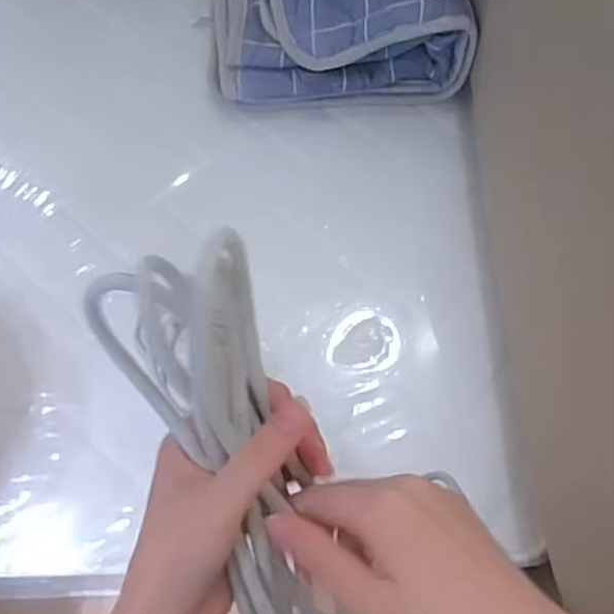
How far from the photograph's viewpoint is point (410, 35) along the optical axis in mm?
957

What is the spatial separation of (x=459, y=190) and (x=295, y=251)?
0.271 meters

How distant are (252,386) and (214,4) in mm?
957

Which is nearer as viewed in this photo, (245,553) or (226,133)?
(245,553)

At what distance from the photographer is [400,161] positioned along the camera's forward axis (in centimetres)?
103.2

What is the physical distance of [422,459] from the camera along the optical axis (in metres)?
0.845

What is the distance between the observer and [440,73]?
105.0 centimetres

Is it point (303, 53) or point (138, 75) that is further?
point (138, 75)

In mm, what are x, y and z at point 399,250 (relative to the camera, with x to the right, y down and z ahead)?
(134, -82, 957)

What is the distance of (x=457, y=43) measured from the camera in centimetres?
100.0

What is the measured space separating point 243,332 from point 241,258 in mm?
36

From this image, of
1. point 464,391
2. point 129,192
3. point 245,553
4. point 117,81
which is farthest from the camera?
point 117,81

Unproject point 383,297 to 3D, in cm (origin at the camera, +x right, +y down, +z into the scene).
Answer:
(10.6, -1.4, 92.5)

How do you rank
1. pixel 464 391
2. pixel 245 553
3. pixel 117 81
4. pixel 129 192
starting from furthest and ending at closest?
1. pixel 117 81
2. pixel 129 192
3. pixel 464 391
4. pixel 245 553

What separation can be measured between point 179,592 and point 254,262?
2.238 ft

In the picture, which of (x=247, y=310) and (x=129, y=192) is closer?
(x=247, y=310)

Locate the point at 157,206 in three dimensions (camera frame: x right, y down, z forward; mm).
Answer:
(-222, -149, 982)

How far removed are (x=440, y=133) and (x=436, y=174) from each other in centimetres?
8.8

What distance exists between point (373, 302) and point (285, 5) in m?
0.481

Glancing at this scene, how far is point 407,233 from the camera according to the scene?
0.969m

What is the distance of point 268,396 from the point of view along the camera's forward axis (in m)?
0.325

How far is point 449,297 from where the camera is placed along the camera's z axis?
2.998 ft

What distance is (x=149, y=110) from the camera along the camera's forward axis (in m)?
1.068
